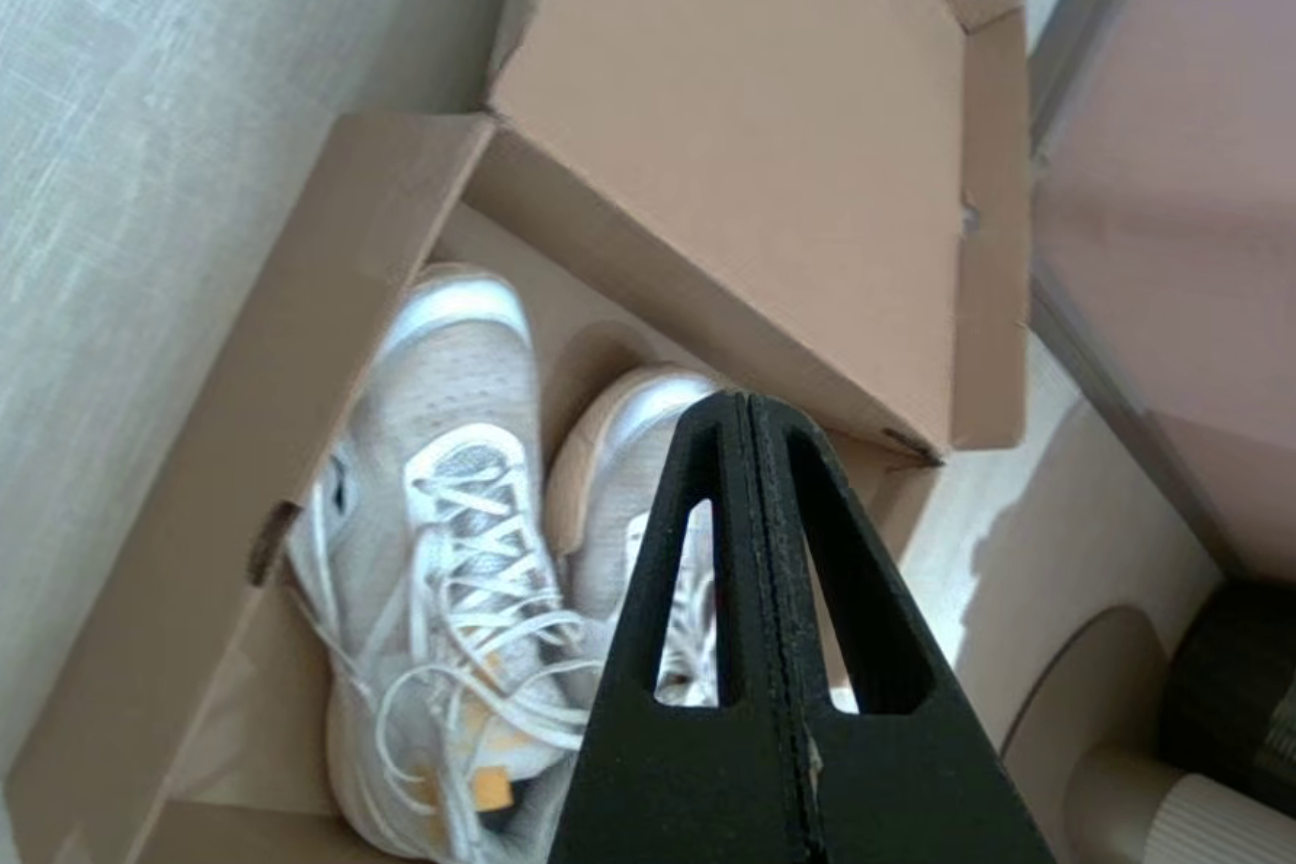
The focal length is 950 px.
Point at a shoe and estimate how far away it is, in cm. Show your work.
Position in the image: (452, 632)
Endpoints: (312, 618), (553, 575)
Span in the image = sqrt((553 - 312)^2 + (618 - 575)^2) = 245 px
Actual span: about 9.8 cm
Depth = focal length * actual span / span in the image = 950 * 9.8 / 245 = 38.0 cm
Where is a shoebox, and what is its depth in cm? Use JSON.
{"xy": [730, 179], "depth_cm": 37.9}
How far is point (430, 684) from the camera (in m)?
0.368
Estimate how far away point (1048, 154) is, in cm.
58.6
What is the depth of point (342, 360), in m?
0.289
